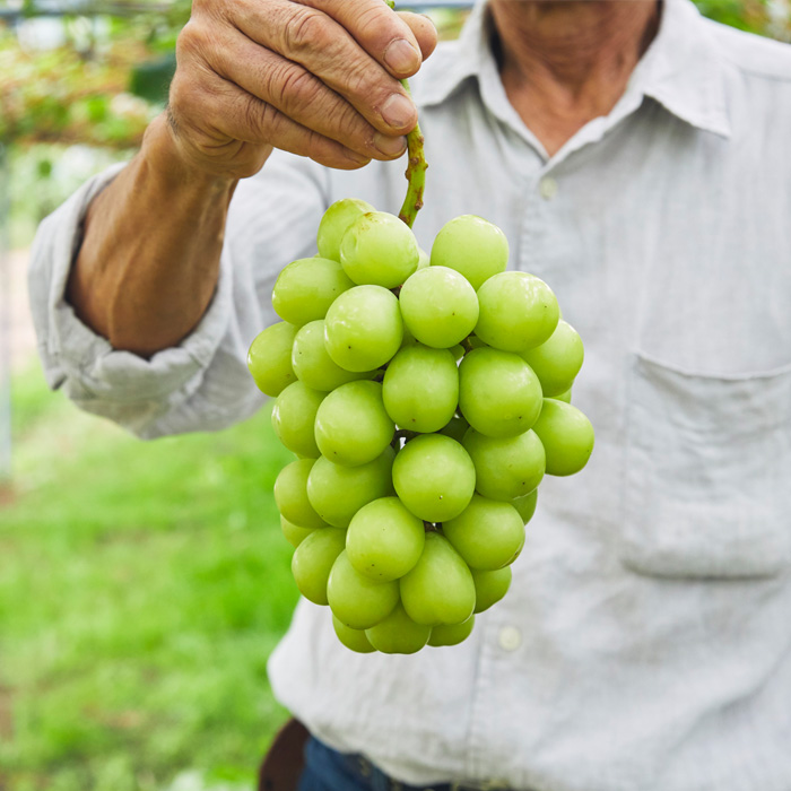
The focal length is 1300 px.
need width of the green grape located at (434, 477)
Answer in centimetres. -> 2.8 centimetres
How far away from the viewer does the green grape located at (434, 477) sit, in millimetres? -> 446 millimetres
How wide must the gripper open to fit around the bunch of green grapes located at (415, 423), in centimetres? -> 11.3 centimetres
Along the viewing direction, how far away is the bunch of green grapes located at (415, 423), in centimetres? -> 45.0 centimetres
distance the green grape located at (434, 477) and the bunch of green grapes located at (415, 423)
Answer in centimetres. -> 2.0 centimetres
